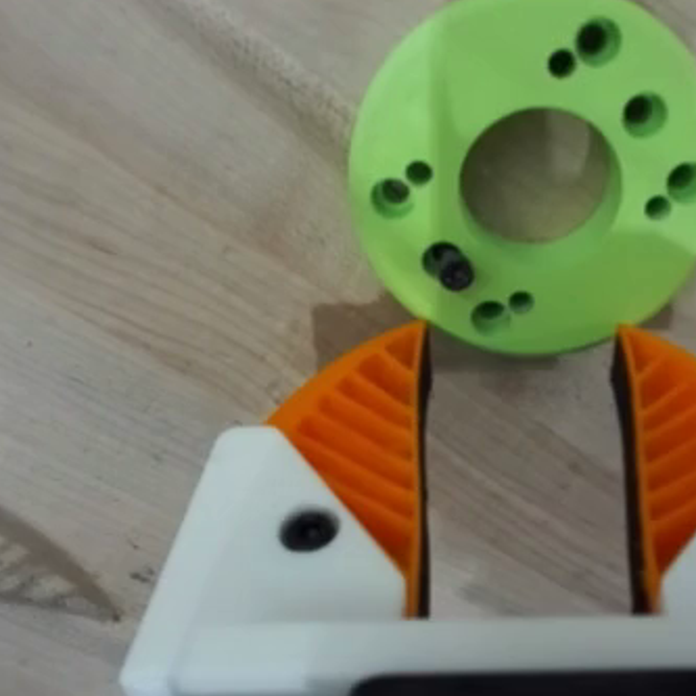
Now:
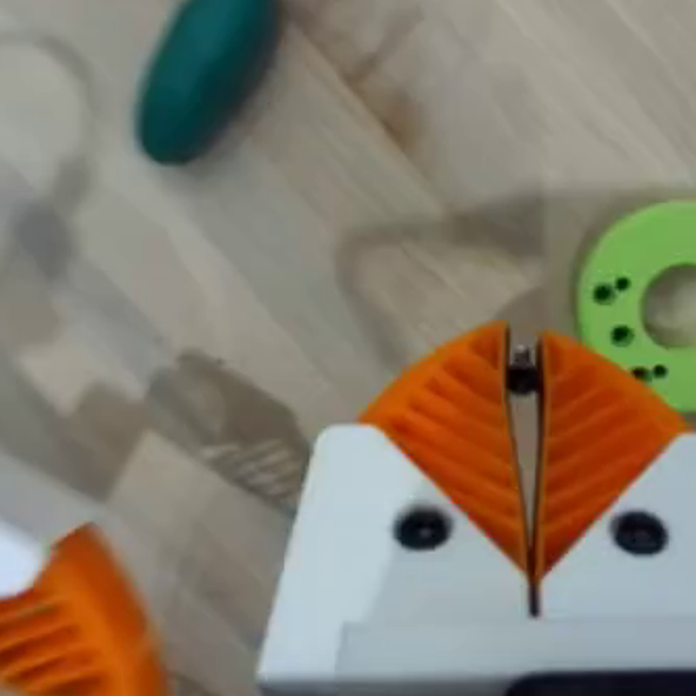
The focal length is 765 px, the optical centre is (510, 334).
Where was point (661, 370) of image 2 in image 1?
[522, 300]
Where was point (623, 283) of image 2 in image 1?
[421, 170]
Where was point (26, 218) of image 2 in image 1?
out of view
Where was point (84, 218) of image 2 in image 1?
out of view
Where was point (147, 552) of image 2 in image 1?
out of view
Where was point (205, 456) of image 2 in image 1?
out of view
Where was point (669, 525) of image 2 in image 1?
on the gripper
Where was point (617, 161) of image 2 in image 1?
out of view
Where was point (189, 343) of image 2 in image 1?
out of view
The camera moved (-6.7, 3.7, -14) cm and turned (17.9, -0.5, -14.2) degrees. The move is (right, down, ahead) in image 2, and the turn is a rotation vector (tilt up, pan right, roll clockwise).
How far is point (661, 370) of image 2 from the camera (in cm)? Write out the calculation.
In image 1: (522, 300)
Lens distortion: small
Corrected for the turn = (522, 300) rotated by (-17.9, 0.5, 14.2) degrees = (507, 547)
Parallax in y = 547 - 370 = 177 px
Pixels from centre = 547 - 334 = 213 px
Depth = (focal length * move down - pixels from centre * move ahead) / parallax = (765 * 3.7 - 213 * (-14)) / 177 = (2830.5 - (-2982)) / 177 = 5812.5 / 177 = 32.8 cm
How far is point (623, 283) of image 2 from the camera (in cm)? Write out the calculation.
In image 1: (421, 170)
Lens distortion: small
Corrected for the turn = (421, 170) rotated by (-17.9, 0.5, 14.2) degrees = (442, 394)
Parallax in x = 442 - 623 = -181 px
Pixels from centre = 442 - 510 = -68 px
Depth = (focal length * move right - pixels from centre * move ahead) / parallax = (765 * (-6.7) - (-68) * (-14)) / (-181) = (-5125.5 - 952) / (-181) = -6077.5 / (-181) = 33.6 cm
